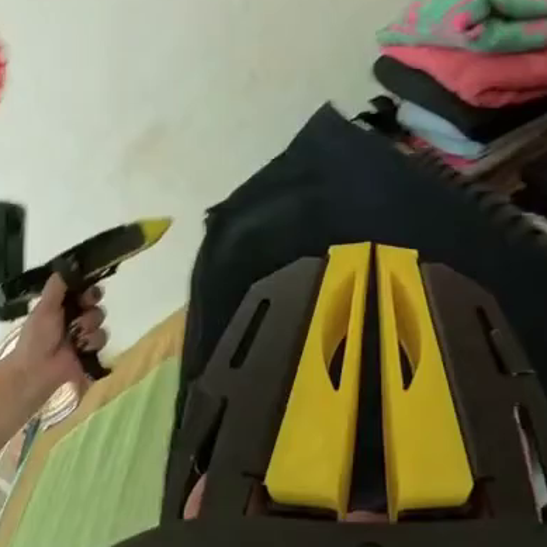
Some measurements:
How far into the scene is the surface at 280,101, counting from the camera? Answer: About 89.5 centimetres from the camera.
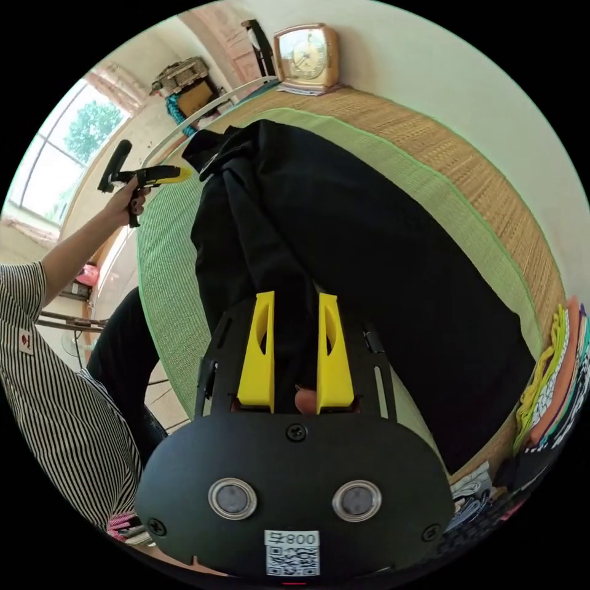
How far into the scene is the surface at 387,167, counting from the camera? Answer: About 20.5 centimetres from the camera.
